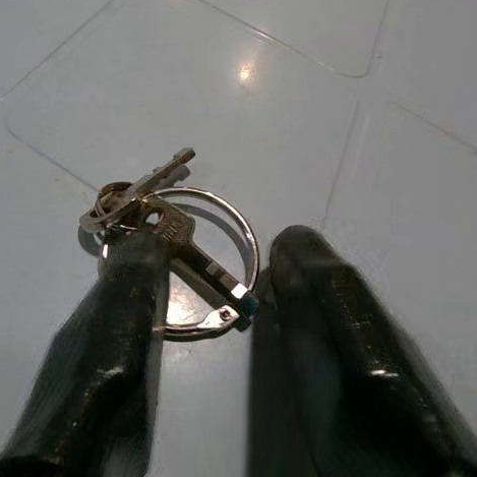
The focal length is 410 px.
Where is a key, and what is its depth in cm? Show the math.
Location: (118, 197)
Opposite edges: (81, 227), (184, 148)
Size in the image = √((184 − 81)² + (227 − 148)²) = 130 px
Actual size ≈ 3.8 cm
Depth = focal length × actual size / size in the image = 410 × 3.8 / 130 = 12.0 cm
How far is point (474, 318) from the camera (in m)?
0.11
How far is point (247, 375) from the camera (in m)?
0.10
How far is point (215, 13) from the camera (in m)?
0.17
